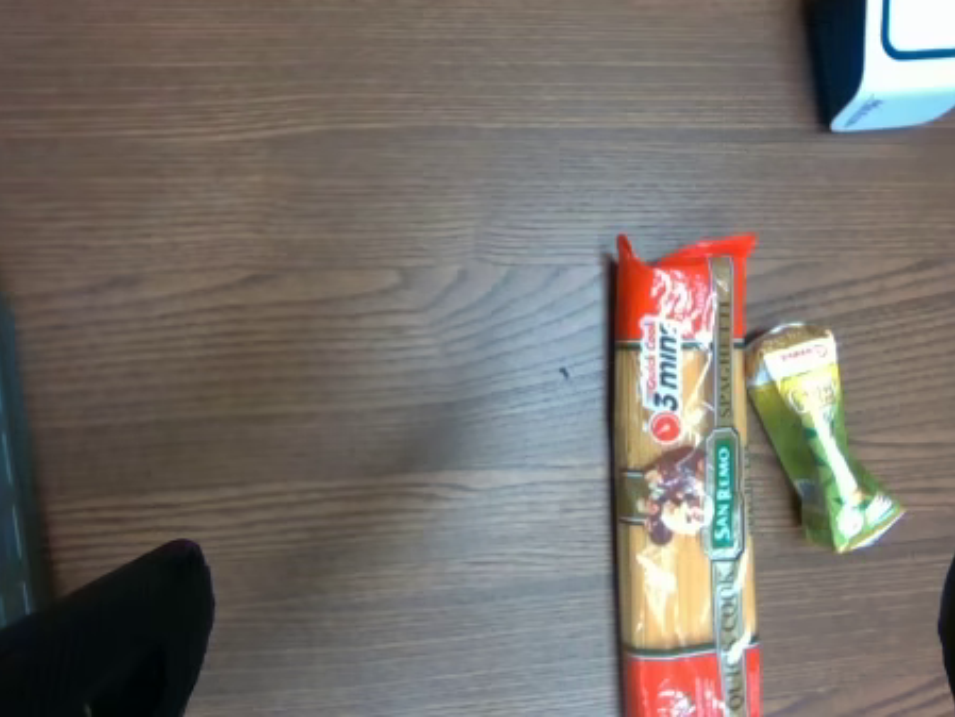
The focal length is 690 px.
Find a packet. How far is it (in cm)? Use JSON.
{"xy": [849, 511], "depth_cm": 39.8}
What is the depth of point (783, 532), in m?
0.45
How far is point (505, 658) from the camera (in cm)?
41.6
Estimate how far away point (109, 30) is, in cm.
40.2
